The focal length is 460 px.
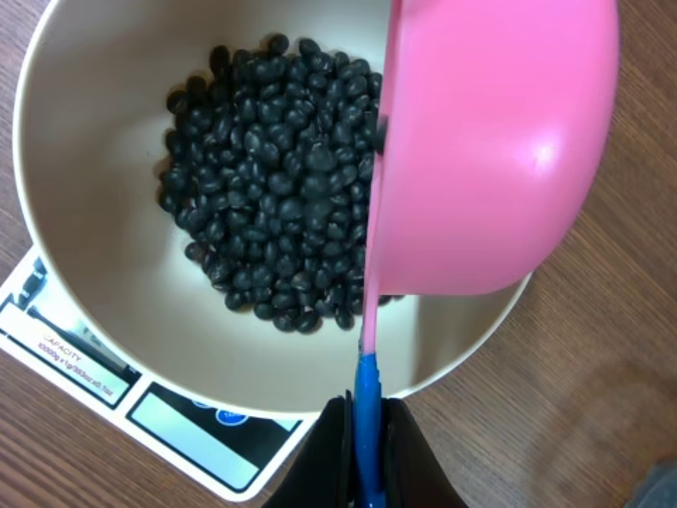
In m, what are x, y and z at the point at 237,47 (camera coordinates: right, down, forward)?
(-0.042, -0.087, 0.194)

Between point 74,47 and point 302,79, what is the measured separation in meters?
0.09

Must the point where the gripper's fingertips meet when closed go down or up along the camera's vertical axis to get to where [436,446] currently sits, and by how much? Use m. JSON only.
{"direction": "down", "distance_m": 0.073}

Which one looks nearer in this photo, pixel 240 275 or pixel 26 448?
pixel 240 275

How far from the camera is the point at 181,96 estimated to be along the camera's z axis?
191 millimetres

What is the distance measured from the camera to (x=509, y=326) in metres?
0.26

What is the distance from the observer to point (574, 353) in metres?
0.26

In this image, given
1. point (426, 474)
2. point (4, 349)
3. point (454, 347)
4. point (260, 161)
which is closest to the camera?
point (426, 474)

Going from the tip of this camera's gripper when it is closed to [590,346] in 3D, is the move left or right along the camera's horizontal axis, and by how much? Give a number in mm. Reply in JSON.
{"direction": "right", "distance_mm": 144}

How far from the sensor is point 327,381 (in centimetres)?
16.3

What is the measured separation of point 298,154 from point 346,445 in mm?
137

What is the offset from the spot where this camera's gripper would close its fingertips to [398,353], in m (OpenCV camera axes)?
(0.017, 0.002, 0.075)

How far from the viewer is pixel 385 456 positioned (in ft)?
0.23

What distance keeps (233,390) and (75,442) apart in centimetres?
13.6

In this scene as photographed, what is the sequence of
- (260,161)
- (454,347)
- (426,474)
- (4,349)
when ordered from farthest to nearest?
(4,349)
(260,161)
(454,347)
(426,474)

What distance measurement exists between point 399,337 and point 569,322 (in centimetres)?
13.6

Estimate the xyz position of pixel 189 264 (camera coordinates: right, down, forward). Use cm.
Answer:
(-6.1, 0.4, 19.4)

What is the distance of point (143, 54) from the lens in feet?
0.55

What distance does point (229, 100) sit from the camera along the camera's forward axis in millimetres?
195

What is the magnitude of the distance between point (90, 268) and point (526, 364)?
22.4cm

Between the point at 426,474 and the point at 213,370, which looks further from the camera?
the point at 213,370

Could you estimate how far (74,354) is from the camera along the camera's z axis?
214 mm

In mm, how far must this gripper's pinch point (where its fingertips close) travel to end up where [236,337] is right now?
98

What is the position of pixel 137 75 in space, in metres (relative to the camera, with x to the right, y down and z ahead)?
(-0.073, -0.065, 0.170)

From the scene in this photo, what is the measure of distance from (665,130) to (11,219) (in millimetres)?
364

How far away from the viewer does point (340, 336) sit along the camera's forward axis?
0.636 feet

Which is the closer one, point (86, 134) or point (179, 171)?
point (86, 134)
